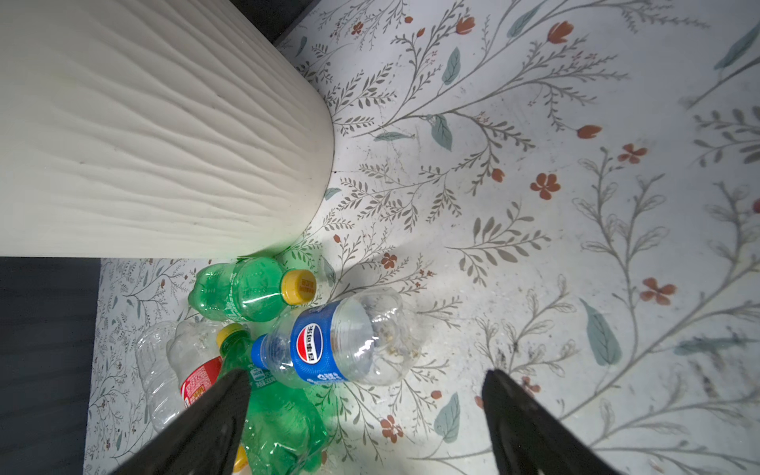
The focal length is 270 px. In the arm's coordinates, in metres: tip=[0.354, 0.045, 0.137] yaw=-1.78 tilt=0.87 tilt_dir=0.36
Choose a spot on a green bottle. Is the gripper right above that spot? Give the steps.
Green bottle: at (244, 291)
Where the gripper would land: (454, 339)
Offset right in the image ≈ -0.176 m
Offset up in the image ≈ 0.035 m
Image right, in the arm's axes = (cos(yaw), sin(yaw)) = (cos(-1.78), sin(-1.78)) = (-0.208, -0.978)
Image up, in the arm's axes = (-sin(yaw), cos(yaw)) = (0.978, -0.208)
Move = offset right · image right + offset up · image up = -0.176 · (-0.208, -0.978) + 0.035 · (0.978, -0.208) = (0.071, 0.165) m
Target = tip + move = (0.354, 0.045) + (0.071, 0.165) = (0.425, 0.210) m
Distance to move = √(0.071² + 0.165²) = 0.180 m
Lined up (within 0.02 m)? 0.180 ≥ 0.02, so no
